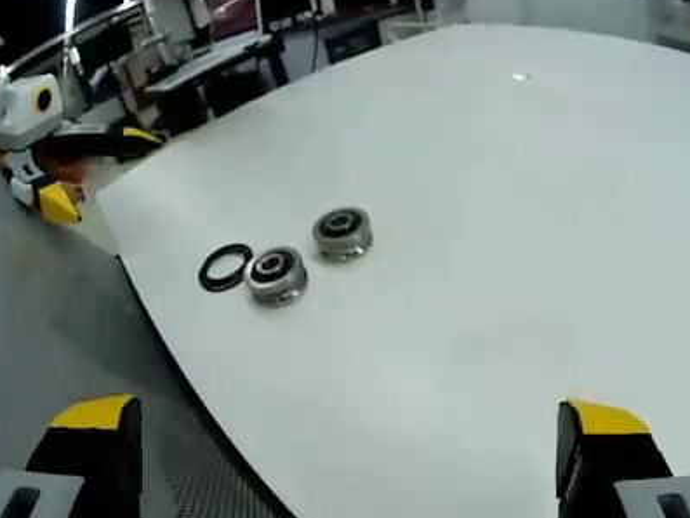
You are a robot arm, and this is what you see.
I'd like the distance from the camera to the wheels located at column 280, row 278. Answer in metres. 0.227 metres
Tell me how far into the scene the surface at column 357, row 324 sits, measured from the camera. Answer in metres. 0.213 metres
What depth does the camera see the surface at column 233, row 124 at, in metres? 0.582 metres
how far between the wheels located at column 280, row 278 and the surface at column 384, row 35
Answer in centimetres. 236.0 centimetres
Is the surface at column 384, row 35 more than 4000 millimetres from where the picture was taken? no
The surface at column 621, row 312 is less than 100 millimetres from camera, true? no
